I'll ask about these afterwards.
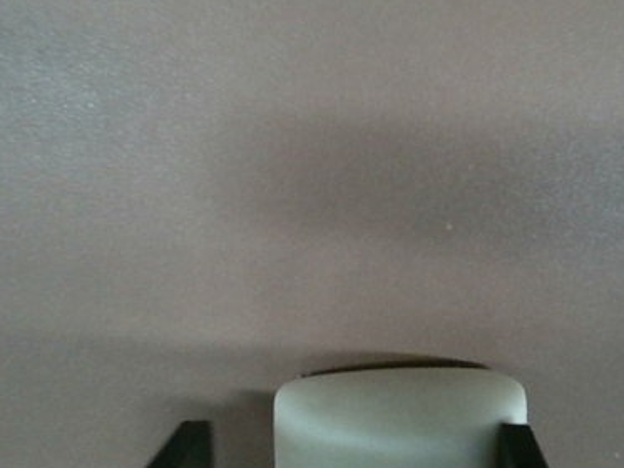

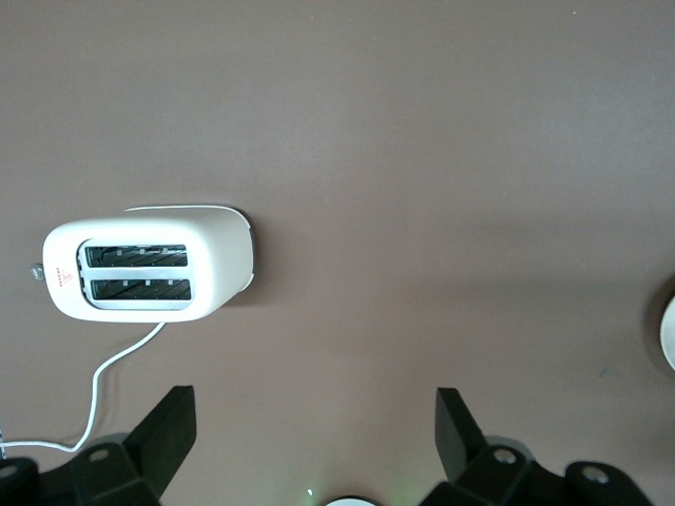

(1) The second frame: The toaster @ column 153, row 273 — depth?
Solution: Roughly 51.0 cm.
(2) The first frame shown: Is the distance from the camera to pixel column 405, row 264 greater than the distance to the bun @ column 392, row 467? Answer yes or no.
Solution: Yes
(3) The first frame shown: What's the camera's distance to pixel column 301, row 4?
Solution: Depth: 15.9 cm.
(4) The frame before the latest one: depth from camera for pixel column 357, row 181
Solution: About 16.5 cm from the camera.
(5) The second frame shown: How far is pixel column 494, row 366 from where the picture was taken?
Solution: Depth: 63.3 cm.
